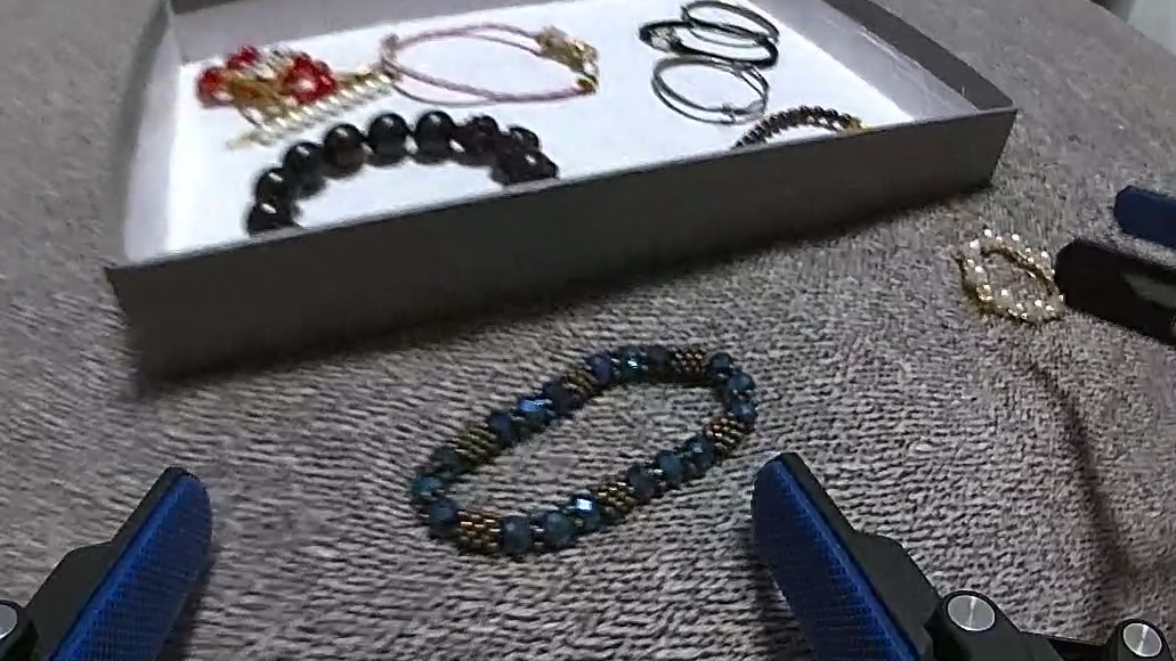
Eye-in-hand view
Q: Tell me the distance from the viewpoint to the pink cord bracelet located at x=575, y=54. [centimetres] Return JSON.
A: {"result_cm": 27.1}
